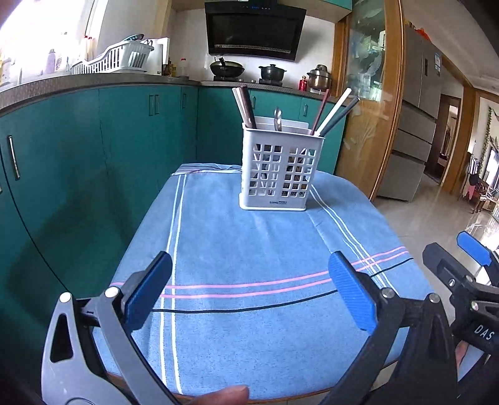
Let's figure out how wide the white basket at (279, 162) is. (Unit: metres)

0.135 metres

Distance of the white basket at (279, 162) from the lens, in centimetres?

32.7 centimetres

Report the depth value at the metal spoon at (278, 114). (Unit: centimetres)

31.8 centimetres

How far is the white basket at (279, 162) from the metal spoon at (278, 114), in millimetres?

88 millimetres

